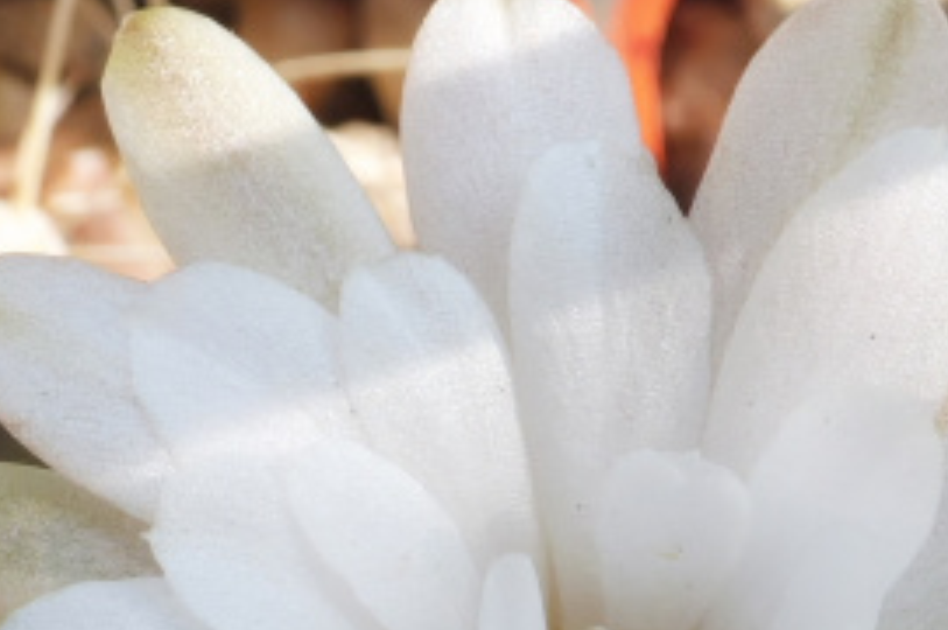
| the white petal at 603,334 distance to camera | 9.8 centimetres. |
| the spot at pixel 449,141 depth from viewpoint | 9.9 centimetres. |
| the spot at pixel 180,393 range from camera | 9.2 centimetres. |
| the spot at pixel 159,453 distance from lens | 9.5 centimetres. |
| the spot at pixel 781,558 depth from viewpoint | 9.8 centimetres. |
